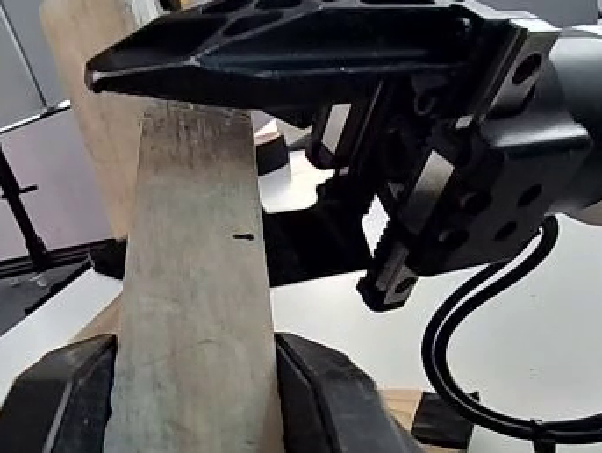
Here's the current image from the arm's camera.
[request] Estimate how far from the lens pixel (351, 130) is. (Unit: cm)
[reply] Somewhere near 16.9 centimetres.
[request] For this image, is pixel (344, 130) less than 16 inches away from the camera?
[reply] yes
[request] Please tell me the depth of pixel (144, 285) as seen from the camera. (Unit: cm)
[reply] Approximately 10.1 centimetres.
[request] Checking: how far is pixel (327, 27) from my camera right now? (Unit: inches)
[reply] 4.9 inches.
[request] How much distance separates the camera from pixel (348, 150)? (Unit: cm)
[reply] 17.2 centimetres, roughly.
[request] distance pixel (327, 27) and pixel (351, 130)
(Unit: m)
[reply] About 0.048 metres, straight-line.
